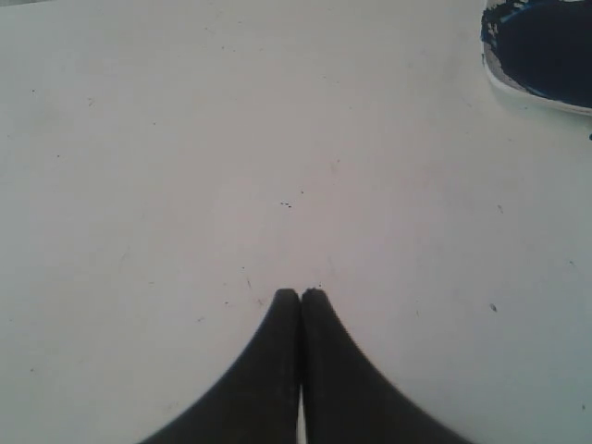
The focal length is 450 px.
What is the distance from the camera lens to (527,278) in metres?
0.251

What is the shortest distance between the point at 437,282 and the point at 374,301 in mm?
38

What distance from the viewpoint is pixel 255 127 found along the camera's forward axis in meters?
0.367

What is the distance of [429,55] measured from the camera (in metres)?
0.422

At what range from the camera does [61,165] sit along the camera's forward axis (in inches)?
13.94

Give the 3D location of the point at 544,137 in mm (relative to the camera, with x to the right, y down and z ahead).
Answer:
(182, -47, 334)

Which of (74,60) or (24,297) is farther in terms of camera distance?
(74,60)

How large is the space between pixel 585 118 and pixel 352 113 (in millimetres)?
173

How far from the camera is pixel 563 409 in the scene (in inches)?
7.93

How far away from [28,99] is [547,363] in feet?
1.471

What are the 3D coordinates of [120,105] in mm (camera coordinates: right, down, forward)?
(-152, -84, 401)

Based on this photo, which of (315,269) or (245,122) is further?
(245,122)

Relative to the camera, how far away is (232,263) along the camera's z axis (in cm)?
27.6

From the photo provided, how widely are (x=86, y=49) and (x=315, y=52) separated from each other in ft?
0.783

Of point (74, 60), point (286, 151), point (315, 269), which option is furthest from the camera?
point (74, 60)

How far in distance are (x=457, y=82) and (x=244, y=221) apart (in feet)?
0.738

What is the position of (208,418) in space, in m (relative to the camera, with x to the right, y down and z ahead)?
(-0.012, 0.030, 0.064)

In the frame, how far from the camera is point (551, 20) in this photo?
1.403 ft

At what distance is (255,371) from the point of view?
0.078m

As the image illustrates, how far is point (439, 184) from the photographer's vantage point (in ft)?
1.014

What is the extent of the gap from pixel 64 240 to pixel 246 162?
0.437ft

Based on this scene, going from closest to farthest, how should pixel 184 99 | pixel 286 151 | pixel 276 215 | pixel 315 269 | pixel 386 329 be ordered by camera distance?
pixel 386 329 → pixel 315 269 → pixel 276 215 → pixel 286 151 → pixel 184 99

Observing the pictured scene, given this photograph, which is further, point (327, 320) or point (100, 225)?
point (100, 225)
